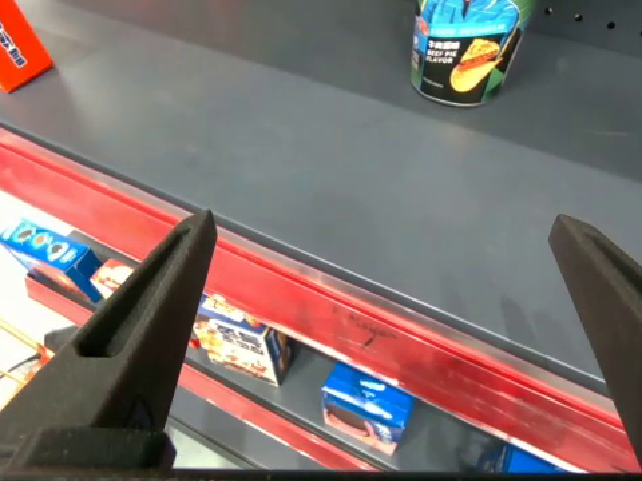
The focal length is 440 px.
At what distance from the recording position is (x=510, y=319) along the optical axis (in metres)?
0.22

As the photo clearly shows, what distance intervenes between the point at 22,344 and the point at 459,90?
1.28 m

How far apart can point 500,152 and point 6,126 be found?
13.34 inches

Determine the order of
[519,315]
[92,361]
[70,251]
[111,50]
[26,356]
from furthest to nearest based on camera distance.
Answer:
[26,356], [70,251], [111,50], [519,315], [92,361]

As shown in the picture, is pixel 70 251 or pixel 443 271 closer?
pixel 443 271

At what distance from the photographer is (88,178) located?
28.6 centimetres

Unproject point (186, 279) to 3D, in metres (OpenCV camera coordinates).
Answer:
(-0.031, 0.009, 0.104)

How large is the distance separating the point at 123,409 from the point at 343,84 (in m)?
0.31

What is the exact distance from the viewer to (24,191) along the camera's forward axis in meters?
0.32

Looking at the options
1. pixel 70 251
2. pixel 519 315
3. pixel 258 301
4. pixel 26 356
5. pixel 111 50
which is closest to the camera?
pixel 519 315

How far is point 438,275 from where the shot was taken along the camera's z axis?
0.24m

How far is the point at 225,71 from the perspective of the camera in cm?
35.1

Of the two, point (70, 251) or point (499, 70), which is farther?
point (70, 251)

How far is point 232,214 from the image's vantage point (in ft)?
0.87

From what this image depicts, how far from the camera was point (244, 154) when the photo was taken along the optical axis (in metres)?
0.30

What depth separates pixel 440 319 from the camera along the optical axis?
0.749 ft

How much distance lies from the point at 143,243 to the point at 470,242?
8.09 inches

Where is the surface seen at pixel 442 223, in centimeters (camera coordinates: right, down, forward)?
(7.4, -1.0, 26.0)

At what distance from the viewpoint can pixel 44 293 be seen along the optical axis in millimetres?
710

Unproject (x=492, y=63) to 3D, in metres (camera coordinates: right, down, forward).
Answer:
(0.119, -0.123, 0.292)

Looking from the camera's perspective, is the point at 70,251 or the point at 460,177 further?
the point at 70,251

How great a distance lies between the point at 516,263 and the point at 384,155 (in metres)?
0.11

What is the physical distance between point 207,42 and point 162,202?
179 millimetres
